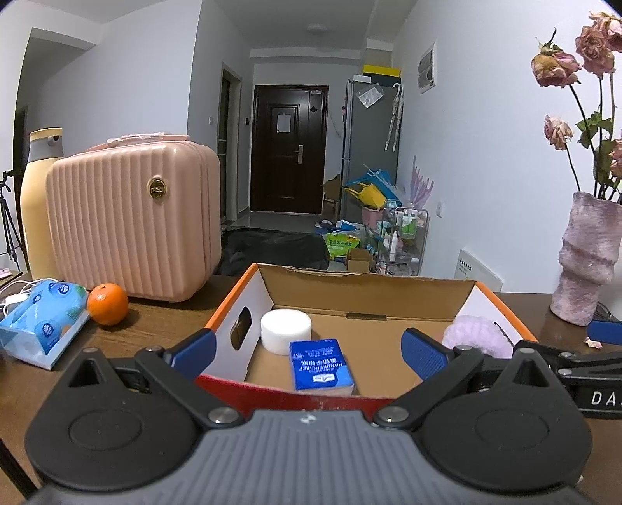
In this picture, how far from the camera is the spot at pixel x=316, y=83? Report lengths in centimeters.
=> 394.7 cm
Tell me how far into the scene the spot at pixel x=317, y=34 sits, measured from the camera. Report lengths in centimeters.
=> 303.0 cm
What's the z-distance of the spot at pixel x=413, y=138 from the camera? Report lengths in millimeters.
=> 2190 mm
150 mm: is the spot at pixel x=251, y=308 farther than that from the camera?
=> yes
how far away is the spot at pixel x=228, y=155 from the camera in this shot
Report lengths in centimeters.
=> 369.7 cm
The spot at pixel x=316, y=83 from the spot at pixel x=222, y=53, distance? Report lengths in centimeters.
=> 176.0 cm
